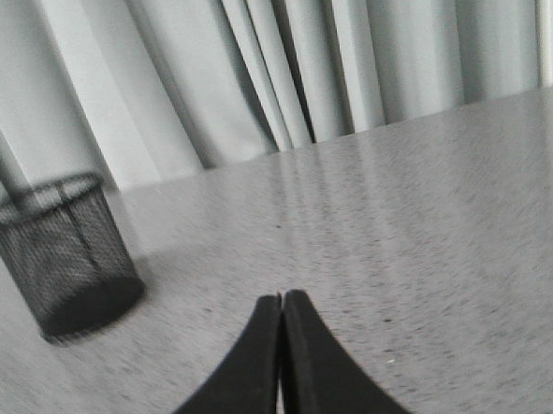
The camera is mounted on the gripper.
### What distance is there between point 115,124 and point 389,297?
A: 84.9 cm
B: 48.5 cm
B: 48.5 cm

### How distant is point 26,61 from point 183,278?
A: 19.0 cm
B: 41.9 cm
C: 8.7 cm
D: 92.1 cm
B: 41.9 cm

### distance camera point 115,124
A: 44.0 cm
B: 30.8 cm
C: 62.9 cm
D: 21.6 cm
C: 62.9 cm

### Quick one: depth of point 183,278?
A: 17.2 cm
B: 37.5 cm
C: 7.8 cm
B: 37.5 cm

### Depth estimate for point 389,297, please.
A: 60.4 cm
B: 40.8 cm
C: 27.6 cm
D: 18.6 cm
C: 27.6 cm

### what is distance of point 26,61 to the camera
A: 60.4 cm
B: 104.9 cm
A: 60.4 cm

